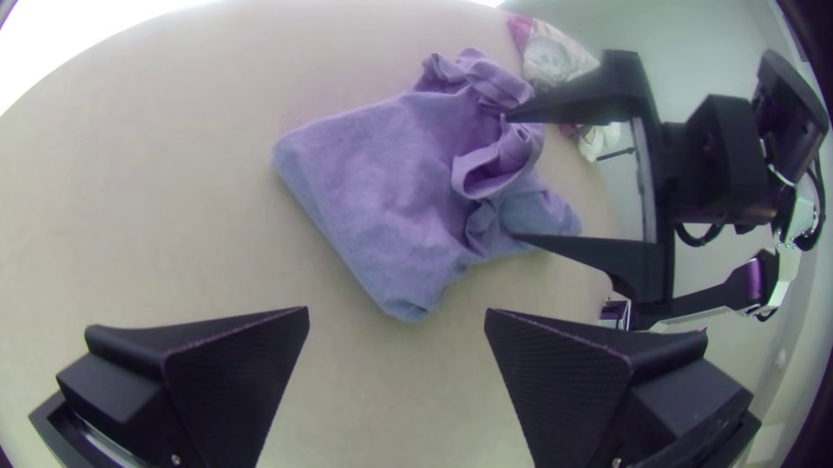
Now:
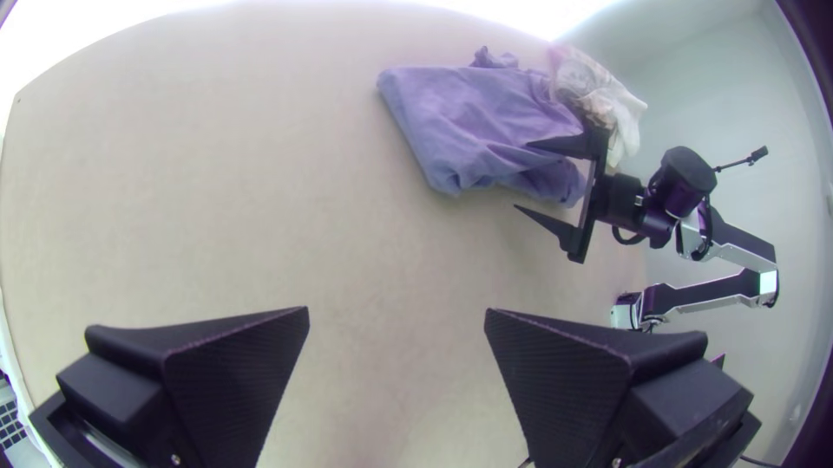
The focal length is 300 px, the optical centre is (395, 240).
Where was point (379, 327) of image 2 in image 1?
out of view
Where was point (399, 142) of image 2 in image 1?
[325, 256]
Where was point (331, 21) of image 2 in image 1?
[195, 56]
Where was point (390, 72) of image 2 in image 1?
[291, 145]
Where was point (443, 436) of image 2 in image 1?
out of view
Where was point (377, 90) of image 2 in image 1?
[276, 174]
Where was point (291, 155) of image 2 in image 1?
hidden
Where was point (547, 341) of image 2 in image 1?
on the gripper
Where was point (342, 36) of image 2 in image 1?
[211, 82]
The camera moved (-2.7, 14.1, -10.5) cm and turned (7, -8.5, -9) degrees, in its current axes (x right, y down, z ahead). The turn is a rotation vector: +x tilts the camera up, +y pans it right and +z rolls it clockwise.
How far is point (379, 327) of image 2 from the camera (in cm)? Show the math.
In image 1: out of view, so can't triangulate
Depth by eye ≈ 27.9 cm
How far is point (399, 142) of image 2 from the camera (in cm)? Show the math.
In image 1: (325, 256)
Lens distortion: small
Without the rotation = (325, 256) rotated by (-7, 8.5, 9) degrees = (366, 285)
Shift in y = 285 - 142 = 143 px
Pixels from centre = 285 - 240 = 45 px
Depth = (focal length * move down - pixels from centre * move ahead) / shift = (300 * 14.1 - 45 * (-10.5)) / 143 = (4230 - (-472.5)) / 143 = 4702.5 / 143 = 32.9 cm
